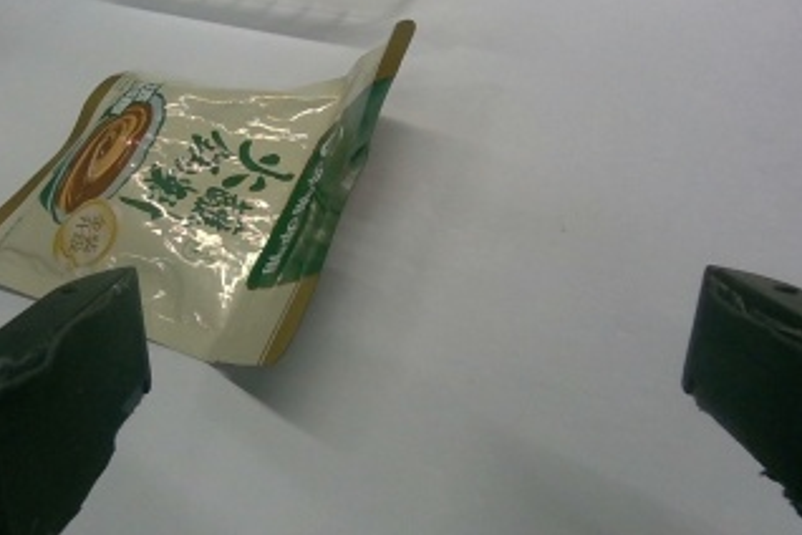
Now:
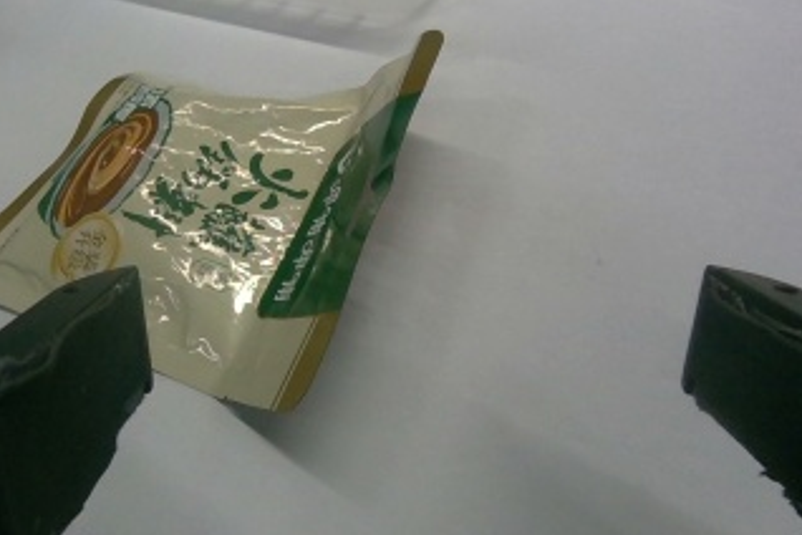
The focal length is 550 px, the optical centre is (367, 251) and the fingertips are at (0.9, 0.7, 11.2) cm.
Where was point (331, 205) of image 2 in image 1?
[314, 185]
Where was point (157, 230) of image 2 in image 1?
[152, 213]
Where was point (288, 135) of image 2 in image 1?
[275, 123]
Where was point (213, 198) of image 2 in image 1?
[204, 182]
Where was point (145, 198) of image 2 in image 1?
[140, 184]
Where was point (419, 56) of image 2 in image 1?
[393, 45]
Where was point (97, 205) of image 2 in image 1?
[95, 192]
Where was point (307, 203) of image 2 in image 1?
[293, 184]
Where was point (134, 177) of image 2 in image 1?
[130, 165]
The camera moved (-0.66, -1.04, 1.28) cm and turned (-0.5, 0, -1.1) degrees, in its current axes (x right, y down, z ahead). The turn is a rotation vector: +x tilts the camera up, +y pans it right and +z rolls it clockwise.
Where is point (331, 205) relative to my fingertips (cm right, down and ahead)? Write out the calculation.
Same point in image 1: (314, 185)
Lens distortion: small
Corrected for the turn = (314, 185) rotated by (0.5, 0, 1.1) degrees = (315, 179)
Parallax in y = 179 - 205 = -26 px
Pixels from centre = 179 - 251 = -72 px
Depth = (focal length * move down - pixels from centre * move ahead) / parallax = (550 * (-1.04) - (-72) * 1.28) / (-26) = (-572 - (-92.16)) / (-26) = -479.84 / (-26) = 18.5 cm
Right of the camera = (x - centre x) * depth / focal length = (331 - 367) * 18.5 / 550 = -1.2 cm
Down from the camera = (y - centre y) * depth / focal length = (205 - 251) * 18.5 / 550 = -1.5 cm
Offset = (right, down, depth) - fingertips = (-1.2, -1.5, 18.5) - (0.9, 0.7, 11.2) = (-2.1, -2.2, 7.3) cm
Between the fingers? no
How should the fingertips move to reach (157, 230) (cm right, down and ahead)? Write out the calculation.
Same point in image 1: (152, 213)
Lens distortion: small
Corrected for the turn = (152, 213) rotated by (0.5, 0, 1.1) degrees = (153, 204)
Parallax in y = 204 - 230 = -26 px
Pixels from centre = 204 - 251 = -47 px
Depth = (focal length * move down - pixels from centre * move ahead) / parallax = (550 * (-1.04) - (-47) * 1.28) / (-26) = (-572 - (-60.16)) / (-26) = -511.84 / (-26) = 19.7 cm
Right of the camera = (x - centre x) * depth / focal length = (157 - 367) * 19.7 / 550 = -7.5 cm
Down from the camera = (y - centre y) * depth / focal length = (230 - 251) * 19.7 / 550 = -0.8 cm
Offset = (right, down, depth) - fingertips = (-7.5, -0.8, 19.7) - (0.9, 0.7, 11.2) = (-8.4, -1.5, 8.5) cm
Between the fingers? no
